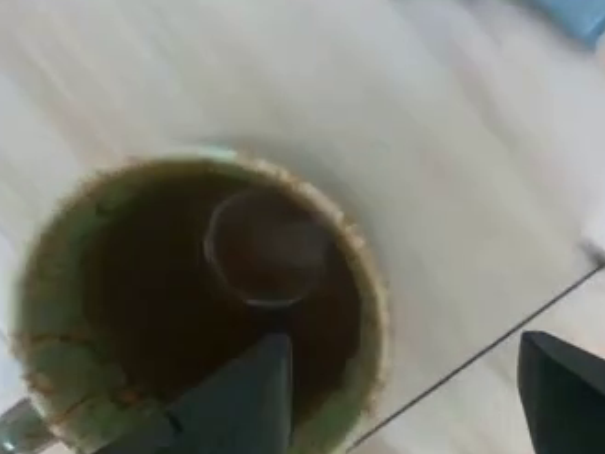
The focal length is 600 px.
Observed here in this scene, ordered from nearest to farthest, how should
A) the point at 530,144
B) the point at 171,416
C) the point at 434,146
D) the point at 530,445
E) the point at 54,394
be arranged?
the point at 171,416, the point at 54,394, the point at 434,146, the point at 530,144, the point at 530,445

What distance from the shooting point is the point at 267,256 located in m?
0.266

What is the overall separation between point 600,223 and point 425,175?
0.111 metres

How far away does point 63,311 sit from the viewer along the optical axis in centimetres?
16.6

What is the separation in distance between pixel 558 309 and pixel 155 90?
0.227 m

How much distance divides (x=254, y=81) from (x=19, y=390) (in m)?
0.234

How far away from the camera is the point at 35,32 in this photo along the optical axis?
0.860 feet

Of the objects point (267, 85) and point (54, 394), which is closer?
point (54, 394)

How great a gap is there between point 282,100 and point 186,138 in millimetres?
45

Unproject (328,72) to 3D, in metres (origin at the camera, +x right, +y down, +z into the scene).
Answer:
(0.011, -0.064, 0.249)

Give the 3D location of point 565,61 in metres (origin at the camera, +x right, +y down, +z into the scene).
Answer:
(0.128, -0.081, 0.284)

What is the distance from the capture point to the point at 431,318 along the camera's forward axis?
268 mm

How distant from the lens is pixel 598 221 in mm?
297

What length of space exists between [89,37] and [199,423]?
22.8 cm

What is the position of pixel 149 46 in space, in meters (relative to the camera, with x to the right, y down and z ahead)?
(-0.063, -0.075, 0.257)

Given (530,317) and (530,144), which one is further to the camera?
(530,144)

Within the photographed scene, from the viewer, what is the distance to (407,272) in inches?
10.40

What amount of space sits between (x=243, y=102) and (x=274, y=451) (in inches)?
7.42

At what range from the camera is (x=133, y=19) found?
0.255m

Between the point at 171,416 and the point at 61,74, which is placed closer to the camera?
the point at 171,416

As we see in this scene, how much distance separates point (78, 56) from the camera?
26.2cm

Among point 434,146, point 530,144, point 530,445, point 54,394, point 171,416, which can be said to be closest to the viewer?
point 171,416

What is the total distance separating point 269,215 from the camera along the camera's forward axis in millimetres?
260
